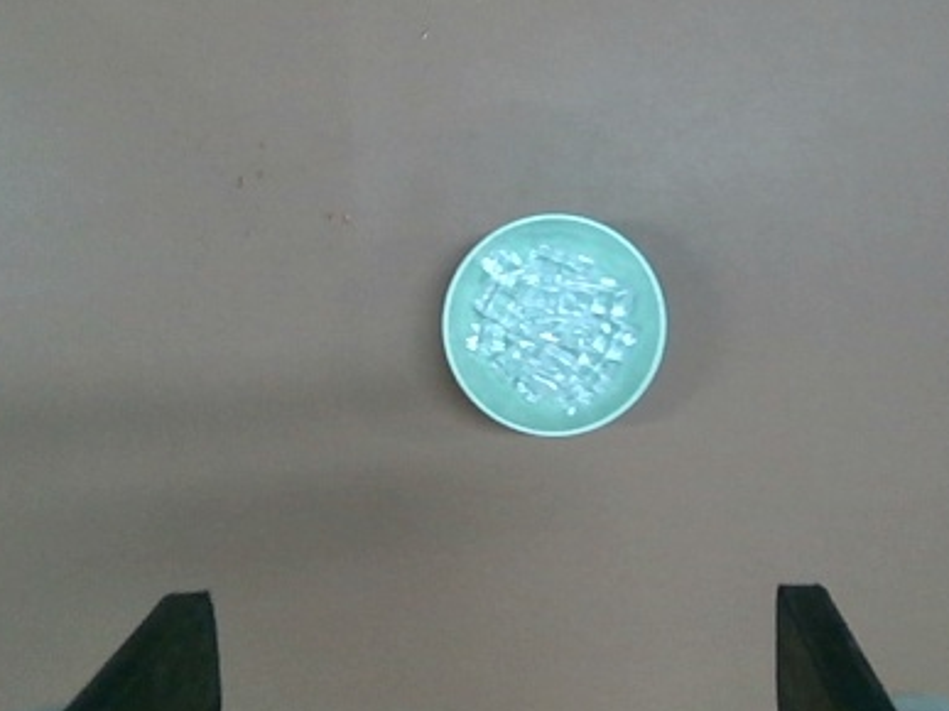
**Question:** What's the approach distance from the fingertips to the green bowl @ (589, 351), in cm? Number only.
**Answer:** 43.3

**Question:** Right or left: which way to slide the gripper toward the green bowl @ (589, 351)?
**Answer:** right

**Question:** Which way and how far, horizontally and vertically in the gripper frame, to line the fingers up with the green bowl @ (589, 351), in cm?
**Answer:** right by 3.4; down by 4.9

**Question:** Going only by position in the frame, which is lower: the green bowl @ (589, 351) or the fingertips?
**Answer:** the fingertips

